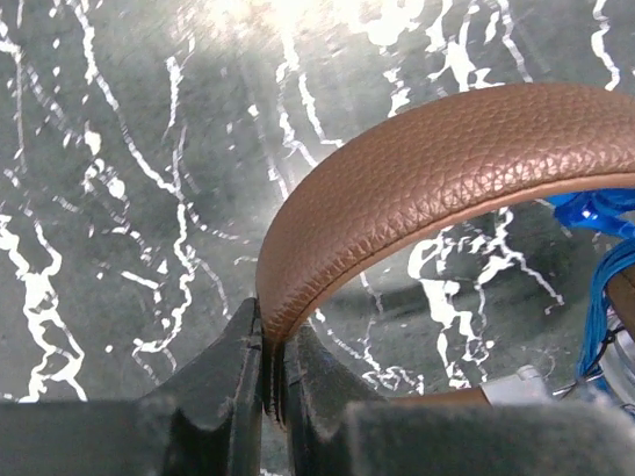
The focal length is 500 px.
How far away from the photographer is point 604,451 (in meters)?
0.033

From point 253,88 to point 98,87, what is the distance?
0.211ft

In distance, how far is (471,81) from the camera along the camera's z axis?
228mm

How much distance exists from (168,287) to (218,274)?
25 millimetres

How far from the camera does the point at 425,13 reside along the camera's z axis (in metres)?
0.215

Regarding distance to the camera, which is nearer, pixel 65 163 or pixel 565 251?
pixel 65 163

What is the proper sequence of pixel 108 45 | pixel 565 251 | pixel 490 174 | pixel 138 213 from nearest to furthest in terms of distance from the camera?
pixel 490 174 < pixel 108 45 < pixel 138 213 < pixel 565 251

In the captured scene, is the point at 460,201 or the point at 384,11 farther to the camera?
the point at 384,11

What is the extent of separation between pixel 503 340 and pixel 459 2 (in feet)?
0.561

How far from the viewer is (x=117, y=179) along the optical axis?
216mm

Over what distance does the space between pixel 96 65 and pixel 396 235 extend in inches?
6.41

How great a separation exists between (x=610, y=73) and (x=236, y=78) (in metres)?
0.169

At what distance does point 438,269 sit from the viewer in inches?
10.11

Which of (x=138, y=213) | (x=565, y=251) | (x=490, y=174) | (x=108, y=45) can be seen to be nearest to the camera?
(x=490, y=174)

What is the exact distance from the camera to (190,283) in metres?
0.237

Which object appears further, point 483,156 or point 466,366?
point 466,366

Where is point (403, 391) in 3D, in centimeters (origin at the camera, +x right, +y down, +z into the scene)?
(4.7, 8.5, 27.9)

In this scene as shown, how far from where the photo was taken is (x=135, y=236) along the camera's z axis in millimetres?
225

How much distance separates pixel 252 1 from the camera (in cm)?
20.2

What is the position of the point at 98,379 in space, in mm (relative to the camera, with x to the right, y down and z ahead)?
(-112, 72, 246)

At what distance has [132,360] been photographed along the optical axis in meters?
0.246

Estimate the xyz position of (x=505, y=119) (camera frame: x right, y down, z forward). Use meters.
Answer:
(0.036, -0.023, 0.100)
